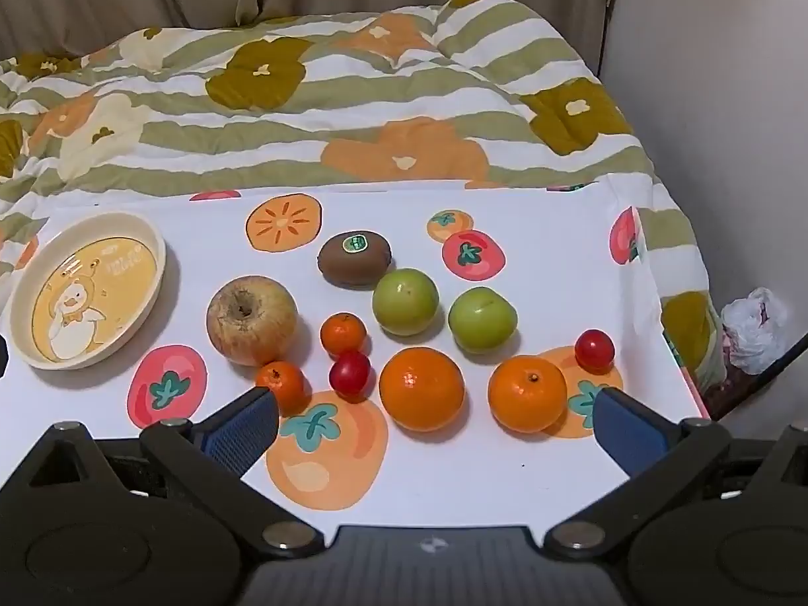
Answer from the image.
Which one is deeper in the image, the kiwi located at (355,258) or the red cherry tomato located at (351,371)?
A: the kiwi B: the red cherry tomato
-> A
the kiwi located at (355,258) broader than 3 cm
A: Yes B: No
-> A
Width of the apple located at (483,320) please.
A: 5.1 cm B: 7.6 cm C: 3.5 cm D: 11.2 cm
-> A
